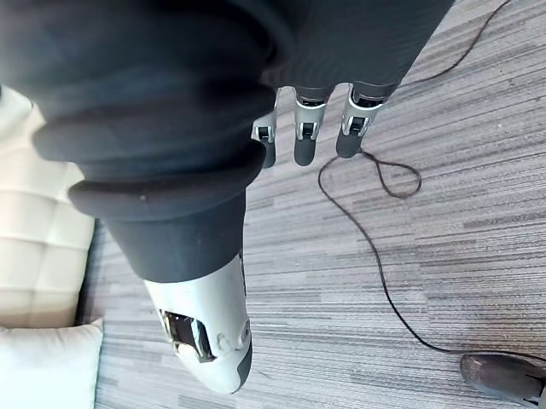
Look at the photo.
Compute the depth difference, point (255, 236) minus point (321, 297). Roughly 0.138 meters farther from the camera.
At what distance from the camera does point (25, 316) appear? I'd say 0.982 meters.
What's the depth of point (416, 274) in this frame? 0.570 meters, roughly.
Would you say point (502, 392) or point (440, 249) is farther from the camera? Point (440, 249) sits farther back.
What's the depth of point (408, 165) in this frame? Somewhere near 0.634 meters.
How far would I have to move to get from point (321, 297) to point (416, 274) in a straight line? About 0.225 meters.
